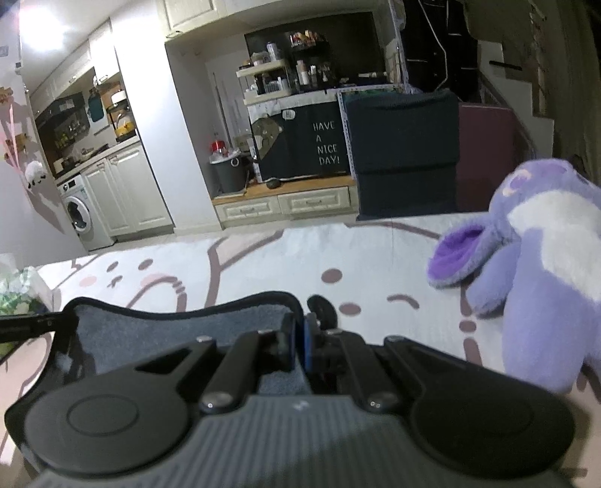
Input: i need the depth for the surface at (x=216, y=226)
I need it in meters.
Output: The depth is 2.103 meters.
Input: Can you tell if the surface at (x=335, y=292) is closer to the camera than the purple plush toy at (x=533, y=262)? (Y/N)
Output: N
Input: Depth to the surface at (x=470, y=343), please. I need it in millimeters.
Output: About 163 millimeters.
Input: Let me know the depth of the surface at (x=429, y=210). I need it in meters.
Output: Roughly 0.888 meters from the viewpoint.
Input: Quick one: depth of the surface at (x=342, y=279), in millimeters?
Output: 250 millimeters.
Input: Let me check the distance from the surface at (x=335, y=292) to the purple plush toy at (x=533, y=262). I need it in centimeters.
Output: About 16.2 centimeters.
